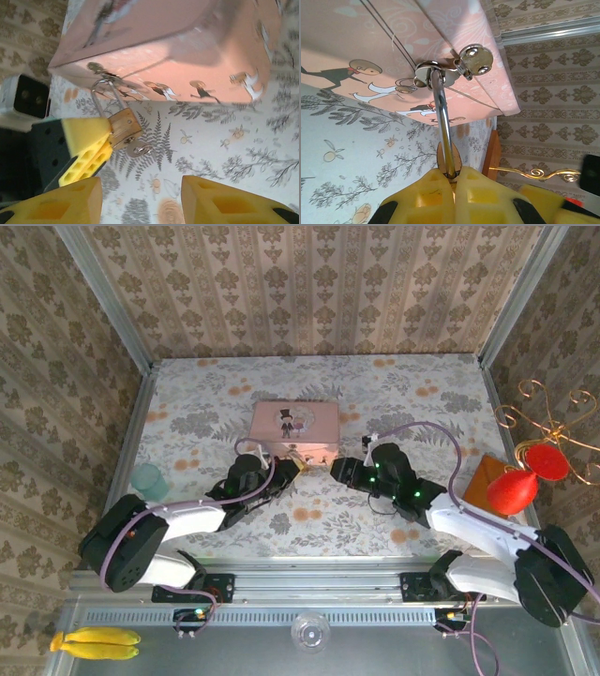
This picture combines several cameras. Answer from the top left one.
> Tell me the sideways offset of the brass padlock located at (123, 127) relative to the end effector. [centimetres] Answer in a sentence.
The lateral offset of the brass padlock located at (123, 127) from the gripper fingertips is 1.4 cm left.
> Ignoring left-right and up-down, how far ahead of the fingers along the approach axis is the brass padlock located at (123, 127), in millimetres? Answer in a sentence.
Measured along the approach axis, the fingertips are short of the brass padlock located at (123, 127) by 83 mm.
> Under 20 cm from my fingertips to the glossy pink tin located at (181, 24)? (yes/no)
Yes.
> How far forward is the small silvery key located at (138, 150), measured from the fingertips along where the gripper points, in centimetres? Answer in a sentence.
Ignoring sideways offset, the small silvery key located at (138, 150) is ahead of the fingertips along the gripper's pointing direction by 7.2 cm.
